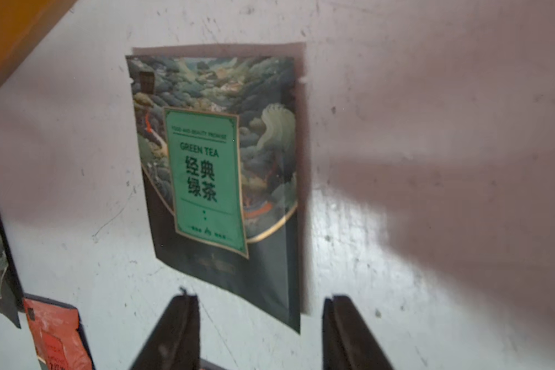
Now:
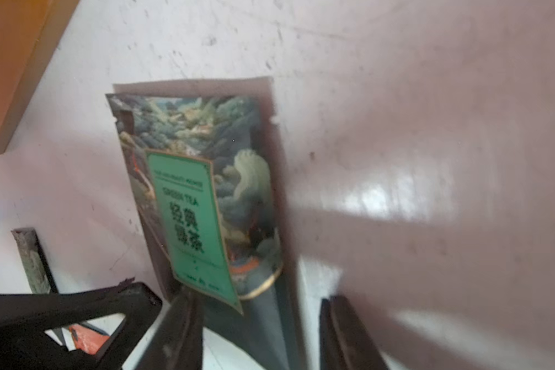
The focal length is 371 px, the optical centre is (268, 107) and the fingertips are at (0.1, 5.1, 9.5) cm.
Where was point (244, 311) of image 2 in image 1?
[249, 254]
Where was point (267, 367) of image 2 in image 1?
[263, 307]
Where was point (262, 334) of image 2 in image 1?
[263, 275]
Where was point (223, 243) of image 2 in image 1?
[240, 190]
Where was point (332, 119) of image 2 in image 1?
[356, 79]
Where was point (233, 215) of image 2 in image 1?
[253, 164]
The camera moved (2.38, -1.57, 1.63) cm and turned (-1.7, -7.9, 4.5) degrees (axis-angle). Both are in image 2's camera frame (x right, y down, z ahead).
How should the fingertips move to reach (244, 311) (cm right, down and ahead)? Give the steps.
In image 1: (249, 254)
Lens distortion: small
With the camera's turn undone = (249, 254) rotated by (1.7, 7.9, -4.5) degrees = (311, 241)
Shift in y = 241 - 311 = -70 px
Pixels from centre = 241 - 107 = 134 px
Depth = (focal length * move down - pixels from centre * move ahead) / shift = (371 * (-1.57) - 134 * 1.63) / (-70) = (-582.47 - 218.42) / (-70) = -800.89 / (-70) = 11.4 cm
Right of the camera: about -0.7 cm
Down from the camera: about 5.9 cm
Offset = (right, down, depth) - fingertips = (-0.7, 5.9, 11.4) - (0.1, 5.1, 9.5) = (-0.8, 0.8, 1.9) cm
Between the fingers? maybe
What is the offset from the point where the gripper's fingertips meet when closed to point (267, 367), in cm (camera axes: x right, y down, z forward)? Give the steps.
In image 1: (263, 307)
Lens distortion: small
With the camera's turn undone = (263, 307) rotated by (1.7, 7.9, -4.5) degrees = (329, 293)
Shift in y = 293 - 367 = -74 px
Pixels from centre = 293 - 107 = 186 px
Depth = (focal length * move down - pixels from centre * move ahead) / shift = (371 * (-1.57) - 186 * 1.63) / (-74) = (-582.47 - 303.18) / (-74) = -885.65 / (-74) = 12.0 cm
Right of the camera: about 0.0 cm
Down from the camera: about 7.9 cm
Offset = (right, down, depth) - fingertips = (0.0, 7.9, 12.0) - (0.1, 5.1, 9.5) = (-0.1, 2.8, 2.5) cm
Between the fingers? no
